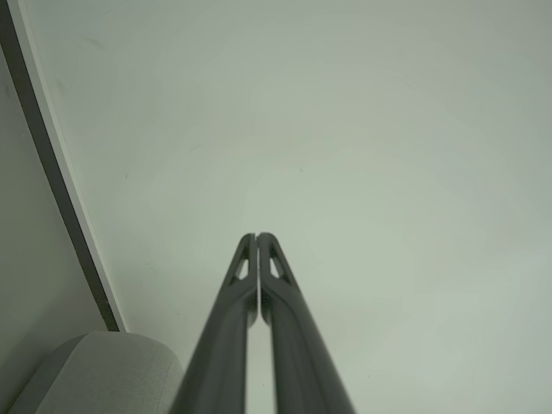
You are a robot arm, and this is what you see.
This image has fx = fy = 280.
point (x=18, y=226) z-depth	544 millimetres
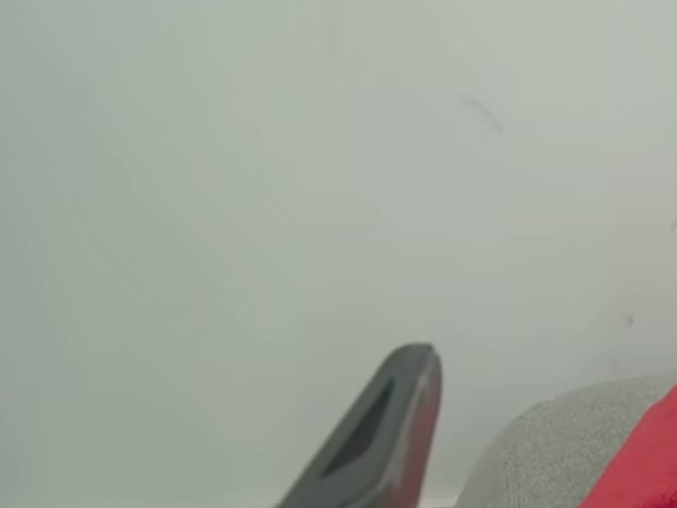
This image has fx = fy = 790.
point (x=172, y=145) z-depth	618 millimetres
